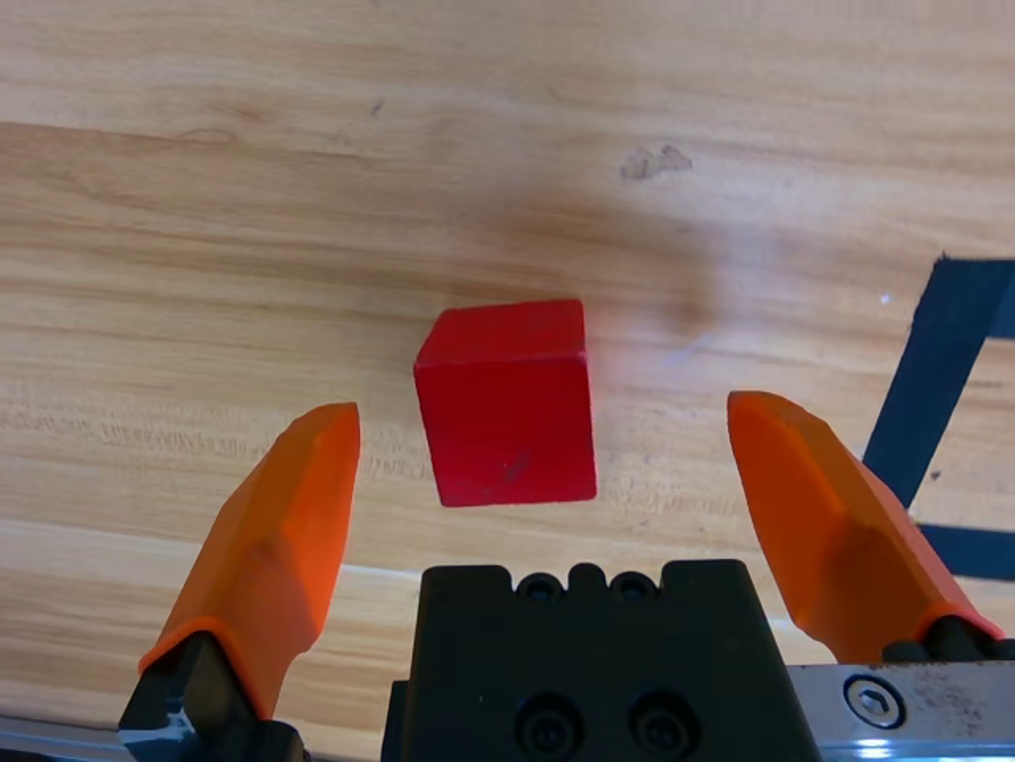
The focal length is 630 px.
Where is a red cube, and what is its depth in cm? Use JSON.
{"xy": [508, 402], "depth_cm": 14.4}
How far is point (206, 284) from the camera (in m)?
0.182
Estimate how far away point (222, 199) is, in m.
0.171
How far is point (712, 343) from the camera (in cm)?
17.7
